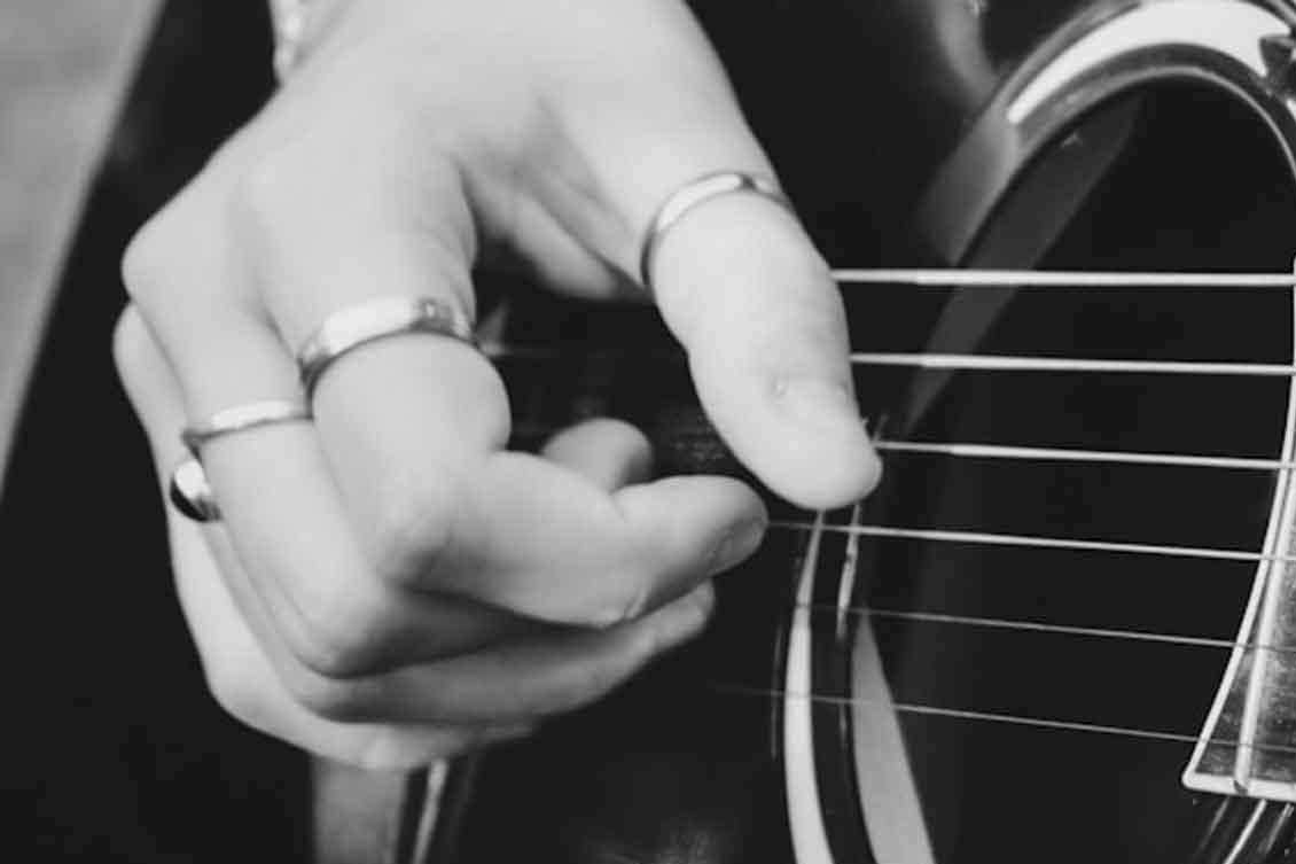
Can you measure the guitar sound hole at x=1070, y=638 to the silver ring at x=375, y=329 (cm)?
My estimate is 8.8 cm.
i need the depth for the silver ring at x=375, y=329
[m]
Depth: 0.307 m.
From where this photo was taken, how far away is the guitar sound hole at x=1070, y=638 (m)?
About 0.334 m.
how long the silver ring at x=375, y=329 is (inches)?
My estimate is 0.7 in.
